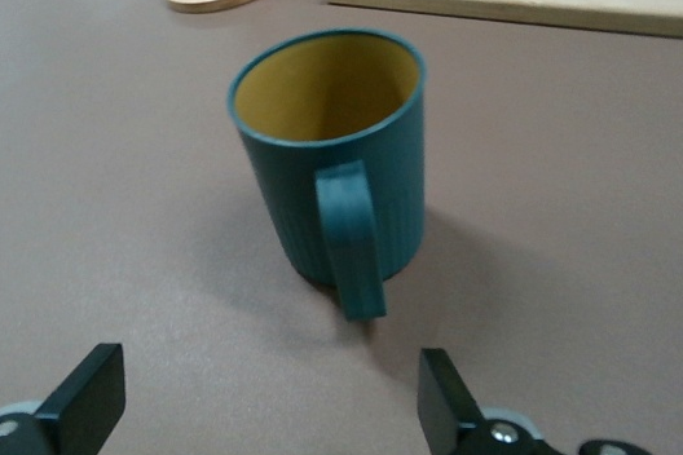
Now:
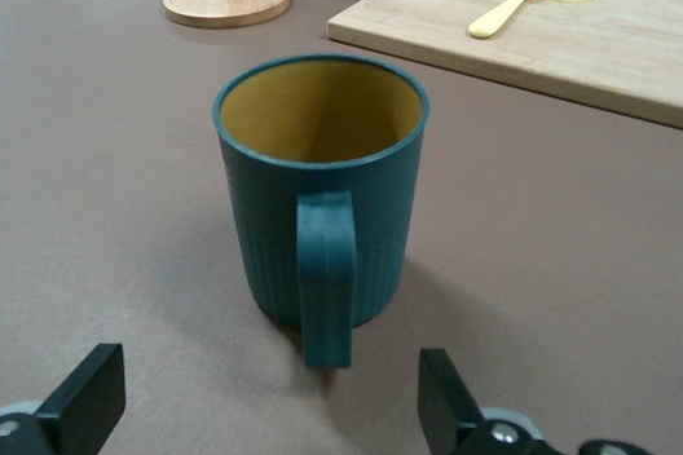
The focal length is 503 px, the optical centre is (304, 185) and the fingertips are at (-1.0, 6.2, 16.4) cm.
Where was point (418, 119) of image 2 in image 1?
[416, 82]
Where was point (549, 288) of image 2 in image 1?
[568, 218]
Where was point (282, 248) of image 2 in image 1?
[309, 219]
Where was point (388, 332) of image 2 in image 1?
[419, 279]
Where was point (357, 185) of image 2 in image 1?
[368, 153]
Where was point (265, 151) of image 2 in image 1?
[280, 135]
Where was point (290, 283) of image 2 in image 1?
[322, 249]
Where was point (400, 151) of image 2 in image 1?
[403, 116]
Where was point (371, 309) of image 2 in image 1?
[400, 261]
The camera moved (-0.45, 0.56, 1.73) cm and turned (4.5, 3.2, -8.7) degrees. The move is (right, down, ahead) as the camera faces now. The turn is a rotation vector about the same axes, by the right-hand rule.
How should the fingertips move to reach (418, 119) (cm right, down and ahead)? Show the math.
Same point in image 1: (416, 82)
Lens distortion: small
Corrected for the turn = (416, 82) rotated by (-4.5, -3.2, 8.7) degrees = (397, 139)
Parallax in x = 397 - 418 = -21 px
Pixels from centre = 397 - 304 = 93 px
Depth = (focal length * move right - pixels from centre * move ahead) / parallax = (503 * (-0.45) - 93 * 1.73) / (-21) = (-226.35 - 160.89) / (-21) = -387.24 / (-21) = 18.4 cm
Right of the camera = (x - centre x) * depth / focal length = (418 - 304) * 18.4 / 503 = 4.2 cm
Down from the camera = (y - centre y) * depth / focal length = (119 - 185) * 18.4 / 503 = -2.4 cm
Offset = (right, down, depth) - fingertips = (4.2, -2.4, 18.4) - (-1.0, 6.2, 16.4) = (5.2, -8.6, 2.0) cm
Between the fingers? no
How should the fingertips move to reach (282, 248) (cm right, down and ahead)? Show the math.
Same point in image 1: (309, 219)
Lens distortion: small
Corrected for the turn = (309, 219) rotated by (-4.5, -3.2, 8.7) degrees = (273, 257)
Parallax in x = 273 - 282 = -9 px, too small to triangulate
Depth by eye ~ 18.8 cm
Right of the camera = (x - centre x) * depth / focal length = (282 - 304) * 18.8 / 503 = -0.8 cm
Down from the camera = (y - centre y) * depth / focal length = (248 - 185) * 18.8 / 503 = 2.4 cm
Offset = (right, down, depth) - fingertips = (-0.8, 2.4, 18.8) - (-1.0, 6.2, 16.4) = (0.2, -3.8, 2.4) cm
Between the fingers? no
